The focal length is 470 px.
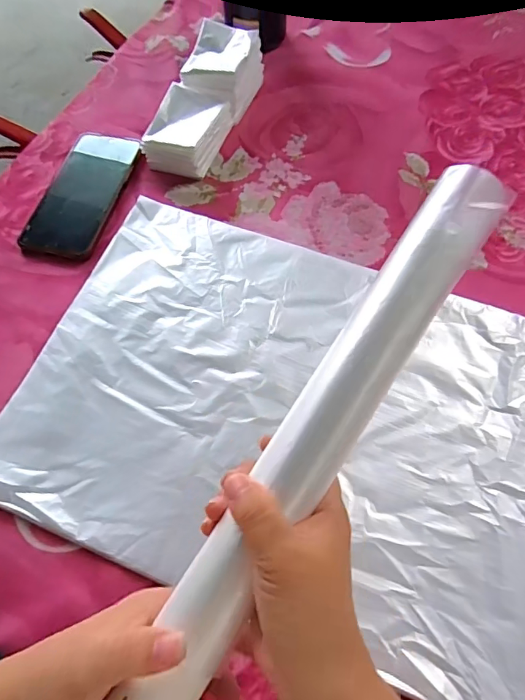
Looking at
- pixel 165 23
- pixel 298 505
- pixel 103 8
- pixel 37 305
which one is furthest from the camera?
pixel 103 8

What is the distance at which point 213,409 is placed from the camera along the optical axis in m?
0.379

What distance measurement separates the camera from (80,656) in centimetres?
21.6

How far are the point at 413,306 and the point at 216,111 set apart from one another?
34.3 cm

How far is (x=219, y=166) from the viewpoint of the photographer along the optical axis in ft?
1.635

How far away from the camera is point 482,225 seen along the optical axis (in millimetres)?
266

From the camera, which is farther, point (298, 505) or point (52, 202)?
point (52, 202)

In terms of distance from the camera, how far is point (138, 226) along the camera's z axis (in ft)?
1.503

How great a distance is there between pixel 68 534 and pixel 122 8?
2.270 metres

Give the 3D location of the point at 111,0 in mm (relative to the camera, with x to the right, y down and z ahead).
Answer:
(-613, -1417, 1894)

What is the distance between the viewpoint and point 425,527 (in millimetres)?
339

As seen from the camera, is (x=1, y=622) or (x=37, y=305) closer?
(x=1, y=622)

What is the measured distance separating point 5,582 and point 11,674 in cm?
12.6

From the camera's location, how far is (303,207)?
471 mm

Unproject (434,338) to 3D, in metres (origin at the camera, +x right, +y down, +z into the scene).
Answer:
(0.148, -0.010, 0.401)

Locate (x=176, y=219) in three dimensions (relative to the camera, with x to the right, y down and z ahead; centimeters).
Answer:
(-8.5, -13.0, 46.3)

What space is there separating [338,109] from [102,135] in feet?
0.872

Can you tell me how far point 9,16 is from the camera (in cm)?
170.0

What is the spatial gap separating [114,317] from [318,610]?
299mm

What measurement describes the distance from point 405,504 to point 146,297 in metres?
0.278

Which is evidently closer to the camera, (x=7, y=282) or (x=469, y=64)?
(x=7, y=282)

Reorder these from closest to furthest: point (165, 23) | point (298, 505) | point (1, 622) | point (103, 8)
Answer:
1. point (298, 505)
2. point (1, 622)
3. point (165, 23)
4. point (103, 8)

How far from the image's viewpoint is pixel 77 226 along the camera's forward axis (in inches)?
18.07
